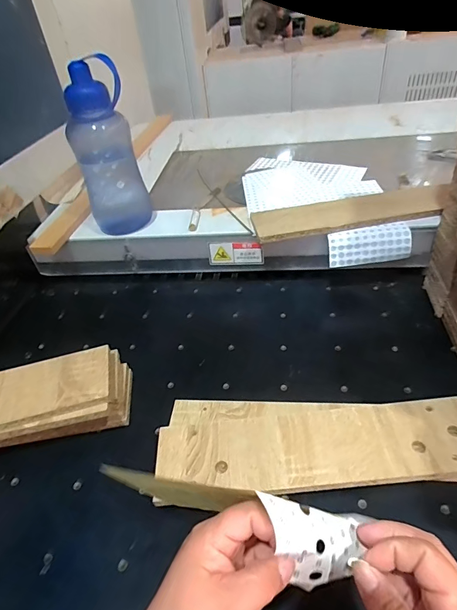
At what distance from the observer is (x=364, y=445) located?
429mm

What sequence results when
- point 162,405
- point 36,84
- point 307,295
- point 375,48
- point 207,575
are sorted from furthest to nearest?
point 375,48, point 36,84, point 307,295, point 162,405, point 207,575

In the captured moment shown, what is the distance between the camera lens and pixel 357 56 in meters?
2.108

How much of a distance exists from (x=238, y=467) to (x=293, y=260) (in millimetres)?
388

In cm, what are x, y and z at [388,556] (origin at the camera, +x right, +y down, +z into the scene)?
(10.2, 16.1, 23.9)

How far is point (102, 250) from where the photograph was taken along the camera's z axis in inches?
29.24

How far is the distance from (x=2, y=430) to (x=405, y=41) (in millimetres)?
2525

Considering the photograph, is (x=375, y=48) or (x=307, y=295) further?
(x=375, y=48)

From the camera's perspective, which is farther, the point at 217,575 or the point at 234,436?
the point at 234,436

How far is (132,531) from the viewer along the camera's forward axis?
0.409m

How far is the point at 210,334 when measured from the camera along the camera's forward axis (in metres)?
0.633

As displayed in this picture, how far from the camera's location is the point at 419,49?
2.014 m

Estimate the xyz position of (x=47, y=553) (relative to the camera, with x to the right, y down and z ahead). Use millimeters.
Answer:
(-195, 268, 405)

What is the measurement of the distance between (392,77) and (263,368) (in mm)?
2240

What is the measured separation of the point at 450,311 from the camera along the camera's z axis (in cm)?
56.9

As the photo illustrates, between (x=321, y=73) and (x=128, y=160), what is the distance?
2002mm

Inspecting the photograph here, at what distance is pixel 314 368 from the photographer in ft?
1.823

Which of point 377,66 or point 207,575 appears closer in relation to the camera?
point 207,575

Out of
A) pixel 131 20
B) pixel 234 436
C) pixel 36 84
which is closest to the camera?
pixel 234 436

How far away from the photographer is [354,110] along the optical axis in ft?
3.597

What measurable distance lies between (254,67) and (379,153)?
5.765 ft

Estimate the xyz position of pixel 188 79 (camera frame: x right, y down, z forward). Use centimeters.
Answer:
(-22.3, -127.0, 211.3)

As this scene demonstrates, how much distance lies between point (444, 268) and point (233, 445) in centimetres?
42.0
